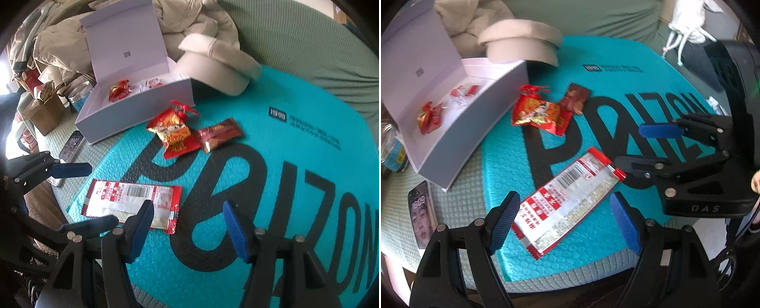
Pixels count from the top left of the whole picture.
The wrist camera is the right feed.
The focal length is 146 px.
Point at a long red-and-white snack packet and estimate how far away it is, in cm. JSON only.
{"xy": [568, 201], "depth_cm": 14.2}
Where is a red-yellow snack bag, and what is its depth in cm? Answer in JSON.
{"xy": [542, 113], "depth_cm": 18.6}
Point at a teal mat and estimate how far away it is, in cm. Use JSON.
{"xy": [617, 78], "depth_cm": 28.4}
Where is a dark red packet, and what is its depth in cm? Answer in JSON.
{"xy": [576, 97], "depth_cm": 22.2}
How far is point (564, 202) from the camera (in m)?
0.141
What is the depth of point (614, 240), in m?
0.128
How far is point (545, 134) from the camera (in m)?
0.196
